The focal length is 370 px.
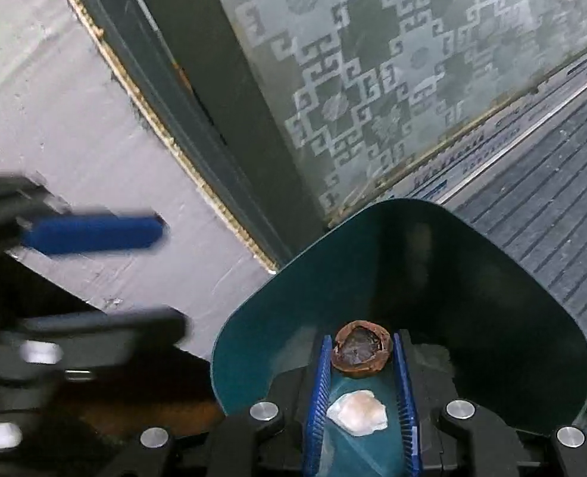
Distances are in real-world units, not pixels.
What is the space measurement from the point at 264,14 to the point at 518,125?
19.20 inches

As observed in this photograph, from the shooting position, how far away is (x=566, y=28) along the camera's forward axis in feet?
1.345

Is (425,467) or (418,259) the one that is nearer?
(425,467)

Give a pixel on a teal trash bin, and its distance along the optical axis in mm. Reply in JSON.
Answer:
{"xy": [504, 320], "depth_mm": 272}

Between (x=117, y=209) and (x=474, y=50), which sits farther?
(x=474, y=50)

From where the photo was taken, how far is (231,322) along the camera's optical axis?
26.2cm

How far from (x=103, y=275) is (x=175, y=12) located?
197 millimetres

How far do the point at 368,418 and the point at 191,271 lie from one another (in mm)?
294

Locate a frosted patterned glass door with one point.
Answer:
(421,22)

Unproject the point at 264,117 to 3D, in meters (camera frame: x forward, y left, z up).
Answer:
(0.297, 0.027, 0.101)

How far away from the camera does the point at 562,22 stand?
394mm

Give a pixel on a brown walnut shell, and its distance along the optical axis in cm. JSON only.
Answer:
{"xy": [362, 346], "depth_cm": 12.1}

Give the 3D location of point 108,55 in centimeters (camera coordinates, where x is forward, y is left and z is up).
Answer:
(17.1, 11.1, 10.2)

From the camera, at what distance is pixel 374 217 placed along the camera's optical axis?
11.22 inches

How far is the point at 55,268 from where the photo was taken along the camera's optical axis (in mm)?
230

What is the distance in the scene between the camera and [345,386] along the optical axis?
473mm

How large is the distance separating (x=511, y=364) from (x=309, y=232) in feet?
0.878

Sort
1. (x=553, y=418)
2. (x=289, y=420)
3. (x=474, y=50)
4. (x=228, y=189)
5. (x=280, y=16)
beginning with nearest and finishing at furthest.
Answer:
(x=289, y=420) < (x=553, y=418) < (x=280, y=16) < (x=228, y=189) < (x=474, y=50)

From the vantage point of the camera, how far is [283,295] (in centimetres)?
28.7

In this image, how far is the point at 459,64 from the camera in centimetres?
36.9
